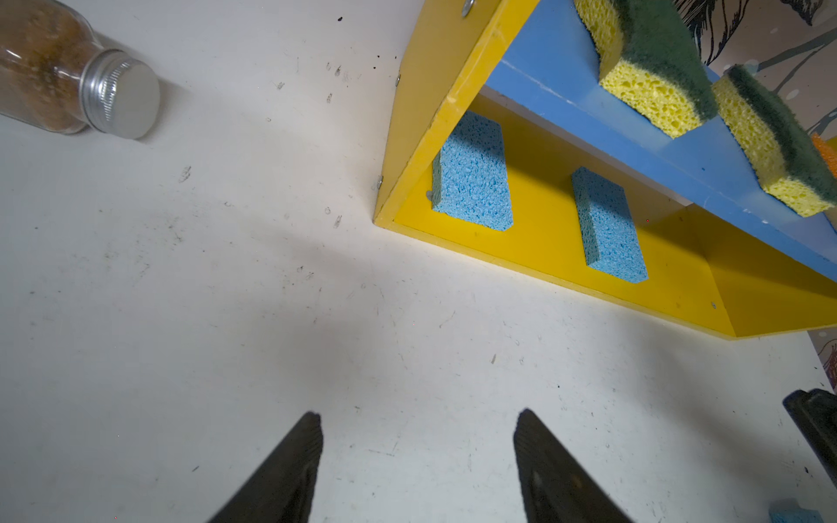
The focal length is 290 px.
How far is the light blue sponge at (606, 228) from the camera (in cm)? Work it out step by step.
Real size: about 12.3 cm
Opposite edges: (591, 171), (619, 277)
Size in pixels = sqrt((619 - 591)^2 + (277 - 171)^2) = 110 px
Distance from the camera = focal length * real size / size in pixels = 290 * 12.3 / 110 = 32.4 cm
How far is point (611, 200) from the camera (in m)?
0.350
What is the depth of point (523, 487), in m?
0.088
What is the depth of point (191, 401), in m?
0.151
